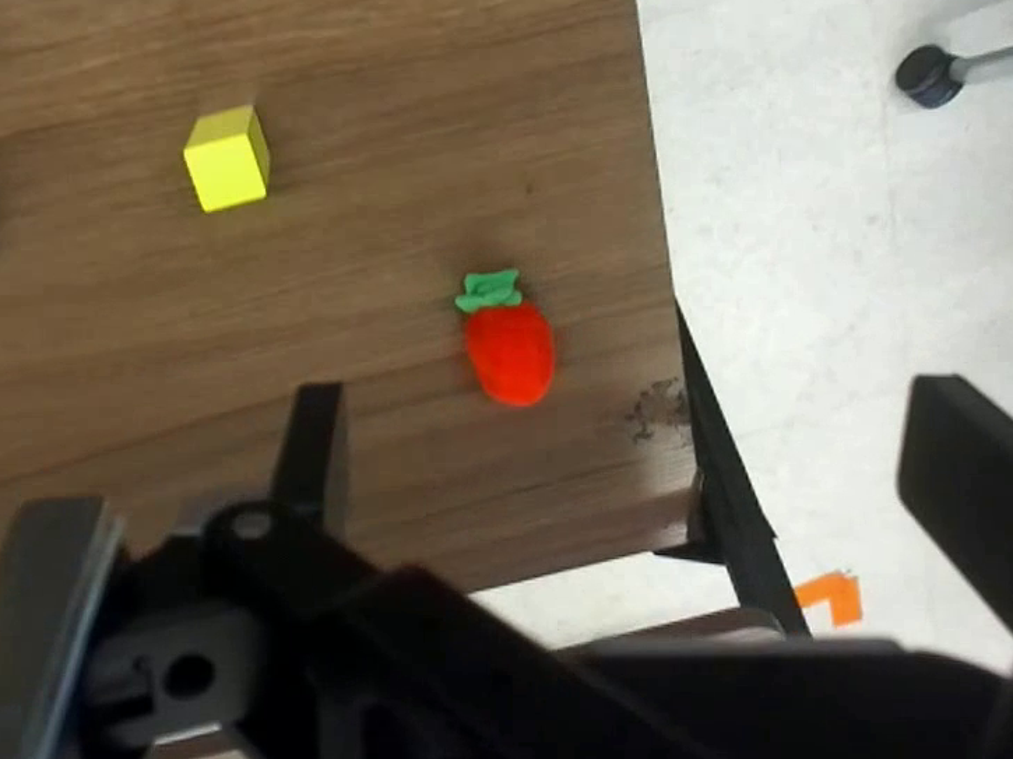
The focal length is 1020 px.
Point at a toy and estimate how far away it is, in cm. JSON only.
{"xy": [225, 147], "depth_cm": 46.0}
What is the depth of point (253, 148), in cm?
46.9
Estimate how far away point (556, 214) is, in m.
0.549
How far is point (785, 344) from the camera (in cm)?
143.7
